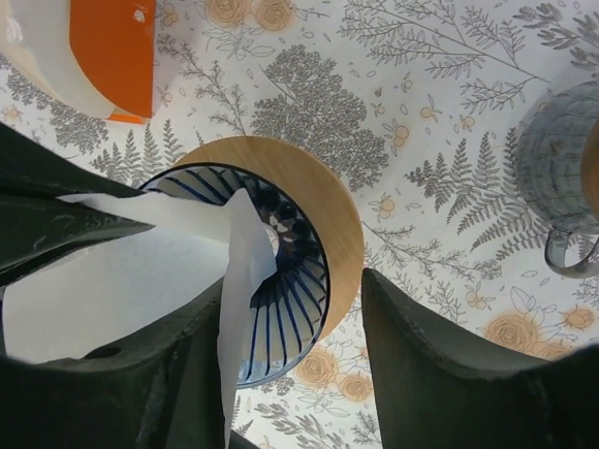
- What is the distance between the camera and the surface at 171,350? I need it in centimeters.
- Maybe 7.6 cm.
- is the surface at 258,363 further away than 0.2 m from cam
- No.
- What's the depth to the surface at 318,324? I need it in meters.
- Roughly 0.168 m from the viewpoint.
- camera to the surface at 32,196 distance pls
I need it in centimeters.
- Roughly 10.4 cm.
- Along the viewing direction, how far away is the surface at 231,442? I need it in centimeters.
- Somewhere near 40.6 cm.
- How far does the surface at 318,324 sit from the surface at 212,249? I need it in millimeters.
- I get 54 mm.
